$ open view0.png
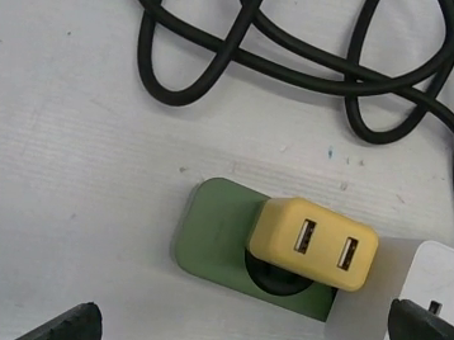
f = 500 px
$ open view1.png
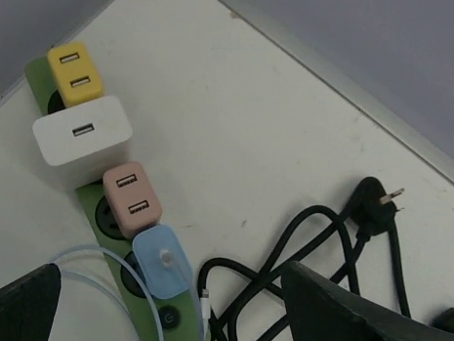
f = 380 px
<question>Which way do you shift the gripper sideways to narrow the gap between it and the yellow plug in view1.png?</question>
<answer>left</answer>
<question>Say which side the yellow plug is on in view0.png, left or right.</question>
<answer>right</answer>
